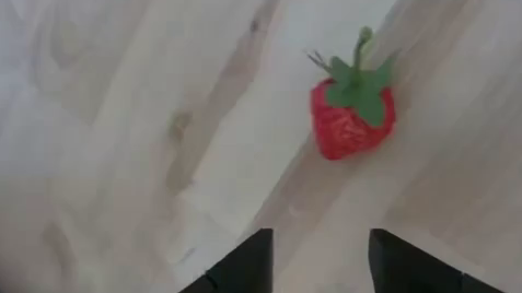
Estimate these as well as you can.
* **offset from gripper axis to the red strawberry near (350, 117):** right by 0.01 m and up by 0.03 m
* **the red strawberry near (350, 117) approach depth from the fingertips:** 0.04 m
